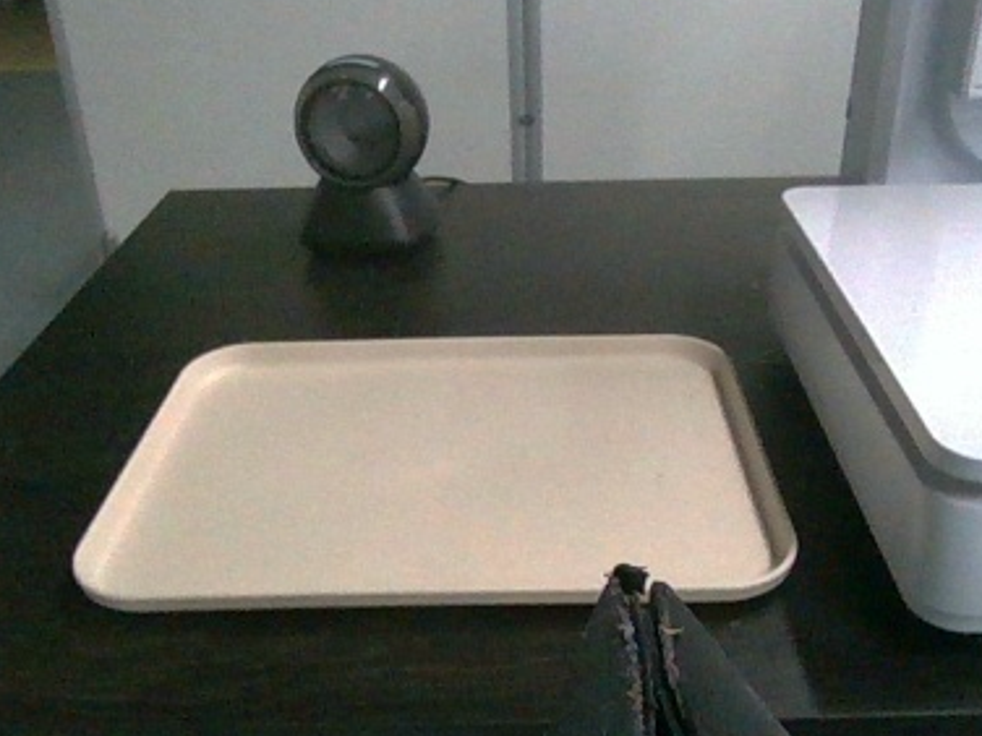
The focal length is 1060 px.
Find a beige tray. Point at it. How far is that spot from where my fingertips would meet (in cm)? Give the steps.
Where the fingertips would meet: at (631, 634), depth: about 10.0 cm
Beige tray: at (494, 468), depth: about 51.1 cm
Ahead = object depth - fingertip depth = 51.1 - 10.0 = 41.1 cm
Right of the fingertips: about -3.1 cm
Down from the fingertips: about 1.2 cm
Straight-line distance = sqrt(ahead^2 + right^2 + down^2) = sqrt(41.1^2 + (-3.1)^2 + 1.2^2) = 41.2 cm
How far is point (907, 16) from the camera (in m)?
0.629
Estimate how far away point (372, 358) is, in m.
0.613
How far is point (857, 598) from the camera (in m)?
0.420
